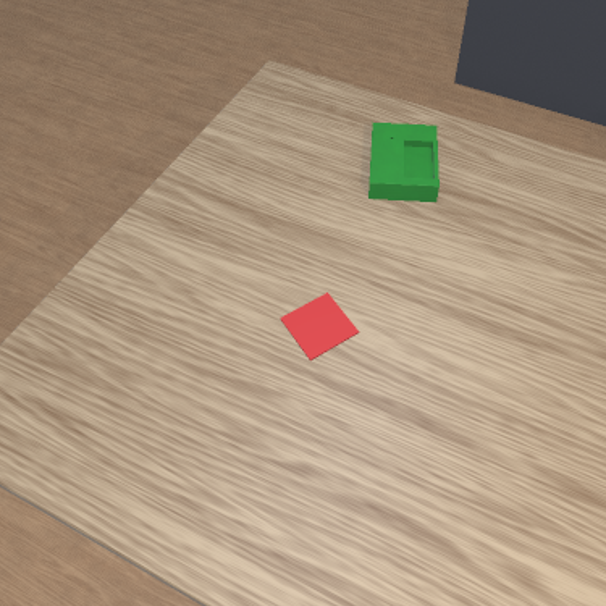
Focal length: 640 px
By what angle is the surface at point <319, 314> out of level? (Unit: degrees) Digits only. 0
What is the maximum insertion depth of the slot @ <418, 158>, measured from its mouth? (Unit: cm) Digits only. 1.3
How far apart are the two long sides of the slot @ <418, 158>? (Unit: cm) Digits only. 4.6
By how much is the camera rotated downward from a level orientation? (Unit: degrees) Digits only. 55
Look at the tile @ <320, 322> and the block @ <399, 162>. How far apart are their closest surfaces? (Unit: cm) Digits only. 18.9
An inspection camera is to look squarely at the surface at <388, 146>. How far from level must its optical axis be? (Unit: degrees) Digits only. 90
